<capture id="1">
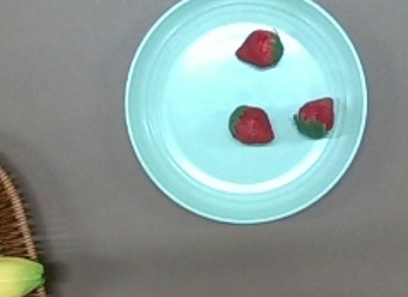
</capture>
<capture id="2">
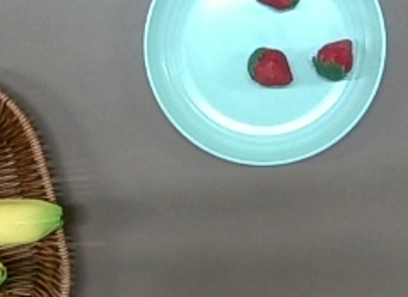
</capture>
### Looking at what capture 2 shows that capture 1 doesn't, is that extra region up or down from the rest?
Down

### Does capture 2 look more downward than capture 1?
Yes

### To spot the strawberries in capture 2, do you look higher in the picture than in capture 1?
Yes

